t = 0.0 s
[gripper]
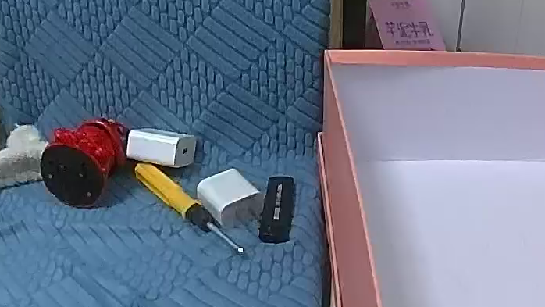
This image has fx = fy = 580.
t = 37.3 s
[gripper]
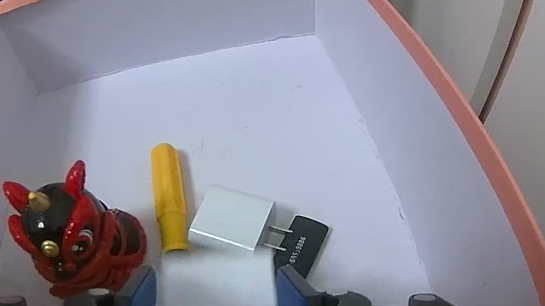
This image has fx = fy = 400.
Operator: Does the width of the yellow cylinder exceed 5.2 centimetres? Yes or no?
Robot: No
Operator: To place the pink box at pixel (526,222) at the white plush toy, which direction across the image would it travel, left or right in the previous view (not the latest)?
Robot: Left
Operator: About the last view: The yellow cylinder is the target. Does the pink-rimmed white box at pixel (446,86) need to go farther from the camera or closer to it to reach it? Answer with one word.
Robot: Farther
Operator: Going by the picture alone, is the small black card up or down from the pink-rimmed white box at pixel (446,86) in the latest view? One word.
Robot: Down
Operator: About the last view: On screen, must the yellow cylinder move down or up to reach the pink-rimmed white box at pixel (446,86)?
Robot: Up
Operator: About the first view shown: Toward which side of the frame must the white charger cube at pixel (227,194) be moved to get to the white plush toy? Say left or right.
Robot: Left
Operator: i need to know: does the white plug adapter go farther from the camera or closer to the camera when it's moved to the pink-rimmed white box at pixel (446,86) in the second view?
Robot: Closer
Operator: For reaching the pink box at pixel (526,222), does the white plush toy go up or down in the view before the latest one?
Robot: Down
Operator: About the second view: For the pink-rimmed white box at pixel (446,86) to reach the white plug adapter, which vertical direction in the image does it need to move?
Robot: Down
